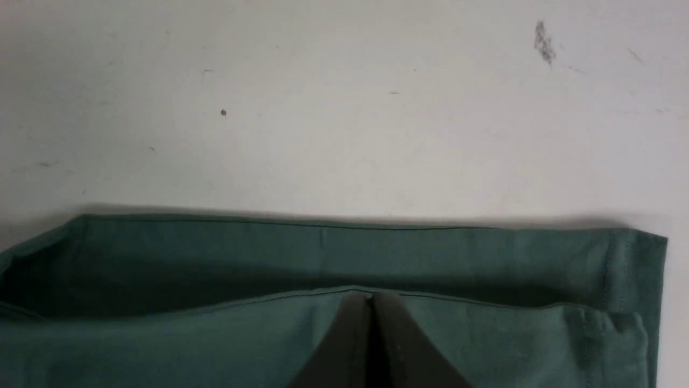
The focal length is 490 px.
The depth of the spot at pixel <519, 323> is 0.224 meters.
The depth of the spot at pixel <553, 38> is 0.230 meters.
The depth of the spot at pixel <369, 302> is 0.109 meters.
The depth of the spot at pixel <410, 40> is 0.248 meters.
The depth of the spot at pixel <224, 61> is 0.273 meters.
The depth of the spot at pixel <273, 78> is 0.265 meters.
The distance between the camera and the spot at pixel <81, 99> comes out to 0.296 meters.
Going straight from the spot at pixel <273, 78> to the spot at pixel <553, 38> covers 0.142 meters.
